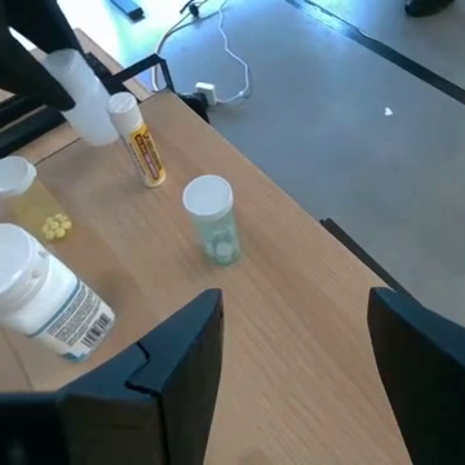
Input: After a left-right mirror of this image, would the white jar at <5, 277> sit in the right or left half?
Output: Right.
Input: Which side of the bottle at <123, 109>, left or right from the camera's view, is farther from the white jar for a hand to reach in?
Output: Right.
Input: Of the gripper's left or right sides in the wrist camera view, which one has the bottle at <123, 109>?
Output: Left.
